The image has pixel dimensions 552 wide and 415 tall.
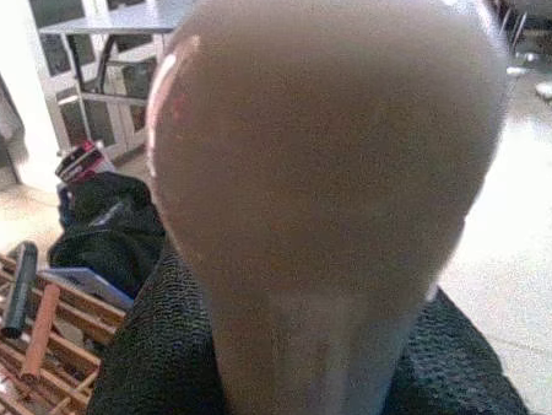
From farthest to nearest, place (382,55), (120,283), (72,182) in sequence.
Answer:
(72,182) > (120,283) > (382,55)

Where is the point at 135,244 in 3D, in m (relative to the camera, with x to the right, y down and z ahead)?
(-0.262, 0.071, 0.919)

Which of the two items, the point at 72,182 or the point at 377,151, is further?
the point at 72,182

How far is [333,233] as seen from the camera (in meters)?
0.063

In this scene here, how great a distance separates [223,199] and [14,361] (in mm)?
626

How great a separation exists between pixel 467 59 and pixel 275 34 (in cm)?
2.4

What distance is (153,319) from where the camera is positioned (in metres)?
0.065

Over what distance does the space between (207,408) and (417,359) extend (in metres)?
0.028

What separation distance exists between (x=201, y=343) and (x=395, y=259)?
0.026m

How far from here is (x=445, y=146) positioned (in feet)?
0.202

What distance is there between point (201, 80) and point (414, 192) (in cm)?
2.9

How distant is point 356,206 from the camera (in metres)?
0.062

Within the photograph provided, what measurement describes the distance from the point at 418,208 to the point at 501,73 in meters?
0.021

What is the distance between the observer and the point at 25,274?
0.675m

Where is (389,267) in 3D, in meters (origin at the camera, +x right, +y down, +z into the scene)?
(0.014, 0.008, 0.065)

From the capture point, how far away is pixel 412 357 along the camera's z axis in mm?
68

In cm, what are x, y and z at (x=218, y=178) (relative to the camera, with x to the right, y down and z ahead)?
(-0.7, -0.4, 6.2)

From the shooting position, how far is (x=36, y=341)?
56.0cm

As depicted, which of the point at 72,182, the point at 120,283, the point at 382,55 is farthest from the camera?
the point at 72,182

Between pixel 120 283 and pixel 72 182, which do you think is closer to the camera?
pixel 120 283

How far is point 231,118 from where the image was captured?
6.0 cm

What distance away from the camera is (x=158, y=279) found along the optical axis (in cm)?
7.4

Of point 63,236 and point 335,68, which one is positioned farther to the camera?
point 63,236
